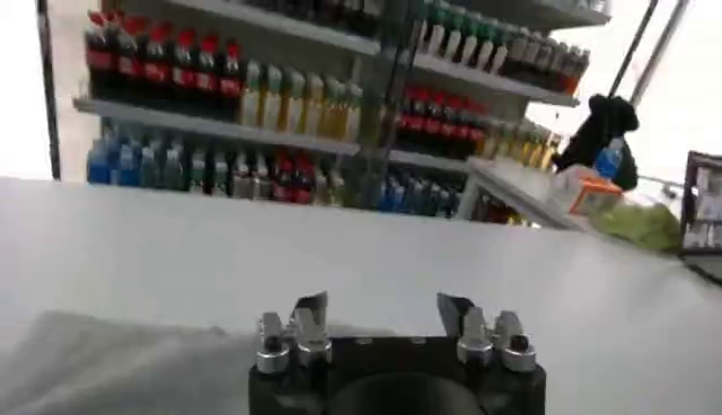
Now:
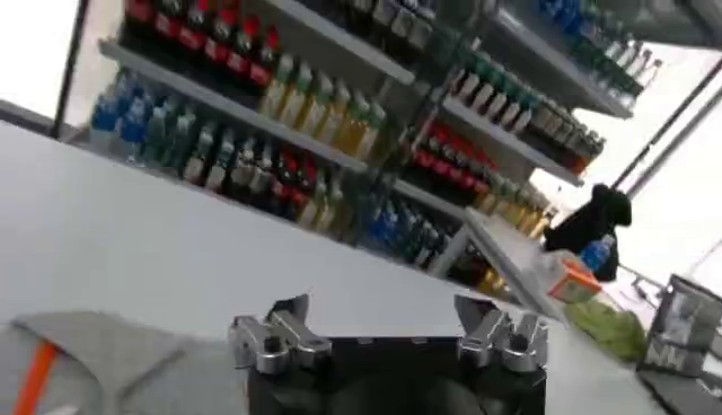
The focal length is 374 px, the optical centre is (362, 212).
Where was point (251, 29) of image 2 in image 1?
[211, 47]
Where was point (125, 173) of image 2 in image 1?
[121, 195]
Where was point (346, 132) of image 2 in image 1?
[329, 119]
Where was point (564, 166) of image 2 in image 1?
[555, 91]
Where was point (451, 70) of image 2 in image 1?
[414, 28]
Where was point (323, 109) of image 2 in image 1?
[301, 103]
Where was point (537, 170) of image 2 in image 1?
[530, 104]
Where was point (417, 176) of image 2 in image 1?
[411, 142]
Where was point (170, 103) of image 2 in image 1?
[156, 140]
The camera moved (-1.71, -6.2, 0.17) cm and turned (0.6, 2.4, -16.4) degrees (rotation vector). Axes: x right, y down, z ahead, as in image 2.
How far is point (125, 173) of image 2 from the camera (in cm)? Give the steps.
Same point in image 1: (121, 195)
Lens distortion: small
With the camera's turn undone = (121, 195) rotated by (-0.6, -2.4, 16.4) degrees = (113, 127)
Parallax in y = 127 - 173 = -46 px
Pixels from centre = 127 - 212 = -85 px
Depth = (focal length * move down - pixels from centre * move ahead) / parallax = (374 * (-6.2) - (-85) * 0.17) / (-46) = (-2318.8 - (-14.45)) / (-46) = -2304.35 / (-46) = 50.1 cm
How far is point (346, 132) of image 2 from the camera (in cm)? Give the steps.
Same point in image 1: (329, 119)
Lens distortion: small
With the camera's turn undone = (329, 119) rotated by (-0.6, -2.4, 16.4) degrees = (341, 115)
Parallax in y = 115 - 132 = -17 px
Pixels from centre = 115 - 212 = -97 px
Depth = (focal length * move down - pixels from centre * move ahead) / parallax = (374 * (-6.2) - (-97) * 0.17) / (-17) = (-2318.8 - (-16.49)) / (-17) = -2302.31 / (-17) = 135.4 cm
